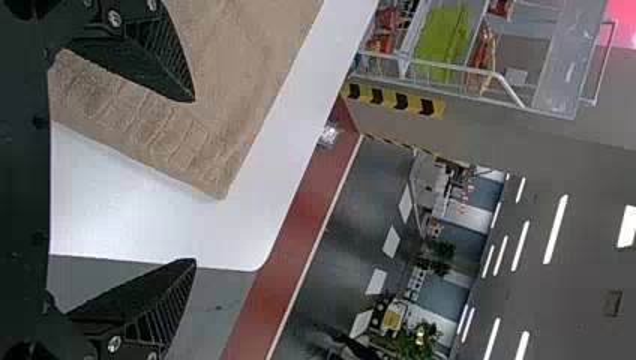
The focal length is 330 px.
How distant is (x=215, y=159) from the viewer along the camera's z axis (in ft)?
1.303

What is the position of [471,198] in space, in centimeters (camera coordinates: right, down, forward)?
(574.5, 77.5, 1253.6)

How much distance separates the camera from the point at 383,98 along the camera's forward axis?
2444 mm

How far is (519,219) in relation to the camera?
8.793 metres

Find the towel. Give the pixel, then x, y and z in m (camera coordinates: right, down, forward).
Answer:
(225,90), at (-0.114, -0.103, 0.382)

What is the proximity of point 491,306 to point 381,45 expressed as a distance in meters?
9.050

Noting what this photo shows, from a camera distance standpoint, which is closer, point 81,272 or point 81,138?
point 81,138

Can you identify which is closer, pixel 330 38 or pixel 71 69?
pixel 71 69

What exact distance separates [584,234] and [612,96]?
3.389 m

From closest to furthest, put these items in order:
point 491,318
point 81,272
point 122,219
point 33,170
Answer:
point 33,170 → point 122,219 → point 81,272 → point 491,318

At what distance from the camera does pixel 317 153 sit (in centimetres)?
259.4

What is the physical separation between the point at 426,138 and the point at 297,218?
1.264 meters

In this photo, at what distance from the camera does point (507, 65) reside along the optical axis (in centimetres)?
220.6

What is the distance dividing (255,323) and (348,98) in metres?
1.898

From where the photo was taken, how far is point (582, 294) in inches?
152.24

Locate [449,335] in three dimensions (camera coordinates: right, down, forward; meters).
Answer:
(4.941, 6.129, 12.655)

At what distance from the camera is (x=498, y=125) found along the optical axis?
210.8 cm

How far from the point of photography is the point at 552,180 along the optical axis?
2.495m
